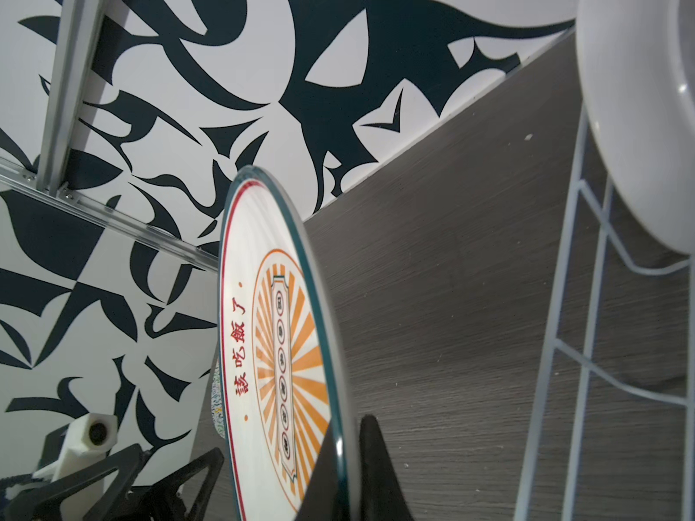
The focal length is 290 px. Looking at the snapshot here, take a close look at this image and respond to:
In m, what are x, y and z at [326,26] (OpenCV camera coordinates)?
(-0.027, -0.284, 0.383)

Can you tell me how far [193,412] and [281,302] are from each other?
2.253 feet

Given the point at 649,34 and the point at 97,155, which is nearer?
the point at 649,34

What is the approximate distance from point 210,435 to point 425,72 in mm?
693

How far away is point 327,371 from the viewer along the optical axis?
69 mm

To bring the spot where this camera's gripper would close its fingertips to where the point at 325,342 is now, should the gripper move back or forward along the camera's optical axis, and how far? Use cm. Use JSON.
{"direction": "back", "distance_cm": 2.3}

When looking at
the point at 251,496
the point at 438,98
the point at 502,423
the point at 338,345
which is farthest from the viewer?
the point at 438,98

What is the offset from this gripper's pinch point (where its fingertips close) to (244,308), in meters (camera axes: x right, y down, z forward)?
(-0.073, -0.020, 0.113)

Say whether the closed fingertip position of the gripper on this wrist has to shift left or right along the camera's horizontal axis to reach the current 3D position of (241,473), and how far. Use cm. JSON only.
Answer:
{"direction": "left", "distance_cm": 7.3}

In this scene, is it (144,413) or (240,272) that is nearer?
(240,272)

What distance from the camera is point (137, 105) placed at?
0.479 m

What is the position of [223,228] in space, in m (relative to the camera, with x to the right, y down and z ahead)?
(-0.083, -0.020, 0.198)

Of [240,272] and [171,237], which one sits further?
[171,237]

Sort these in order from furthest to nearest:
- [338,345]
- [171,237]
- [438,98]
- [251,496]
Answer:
1. [171,237]
2. [438,98]
3. [251,496]
4. [338,345]

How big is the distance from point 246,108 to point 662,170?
498mm

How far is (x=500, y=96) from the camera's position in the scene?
0.375m

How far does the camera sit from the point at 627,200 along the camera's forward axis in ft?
0.459

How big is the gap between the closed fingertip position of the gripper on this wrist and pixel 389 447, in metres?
0.246

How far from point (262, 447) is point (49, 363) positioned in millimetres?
608

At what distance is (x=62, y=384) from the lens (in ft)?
1.784

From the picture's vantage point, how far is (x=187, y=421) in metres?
0.665

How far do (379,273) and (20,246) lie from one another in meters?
0.684

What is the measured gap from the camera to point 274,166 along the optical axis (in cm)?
56.5

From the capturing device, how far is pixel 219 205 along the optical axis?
2.152 ft

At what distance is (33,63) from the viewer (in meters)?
0.427

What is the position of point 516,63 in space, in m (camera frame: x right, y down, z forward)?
(0.232, -0.252, 0.398)

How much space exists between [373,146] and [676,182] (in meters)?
0.421
